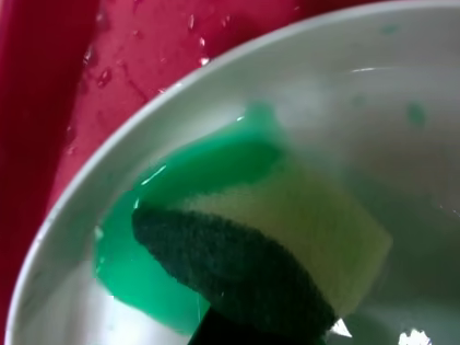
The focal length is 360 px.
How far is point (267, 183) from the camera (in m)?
0.085
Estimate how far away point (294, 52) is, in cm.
7.5
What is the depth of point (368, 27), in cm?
7.3
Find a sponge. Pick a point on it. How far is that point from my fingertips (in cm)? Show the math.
Where the fingertips would meet: pixel (250, 304), depth ≈ 9.5 cm
Sponge: pixel (267, 239), depth ≈ 8.4 cm
Ahead = object depth - fingertip depth = 8.4 - 9.5 = -1.1 cm
Right of the fingertips ≈ 0.4 cm
Down from the fingertips ≈ -1.9 cm
Distance = √(ahead² + right² + down²) = √((-1.1)² + 0.4² + (-1.9)²) = 2.2 cm
